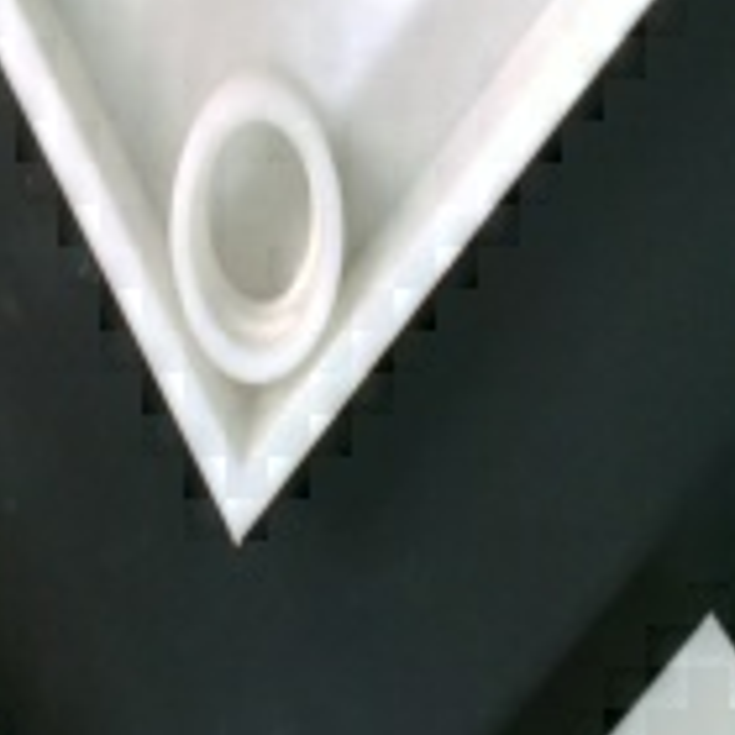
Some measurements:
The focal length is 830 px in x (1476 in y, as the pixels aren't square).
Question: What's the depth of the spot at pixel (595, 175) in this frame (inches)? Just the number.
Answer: 7.3

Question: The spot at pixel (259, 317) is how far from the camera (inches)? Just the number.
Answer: 6.6

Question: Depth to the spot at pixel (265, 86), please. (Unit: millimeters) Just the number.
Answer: 147

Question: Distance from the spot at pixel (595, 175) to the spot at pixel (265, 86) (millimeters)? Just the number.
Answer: 79

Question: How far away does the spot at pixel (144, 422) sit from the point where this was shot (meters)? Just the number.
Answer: 0.186

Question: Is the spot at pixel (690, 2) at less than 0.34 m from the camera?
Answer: yes

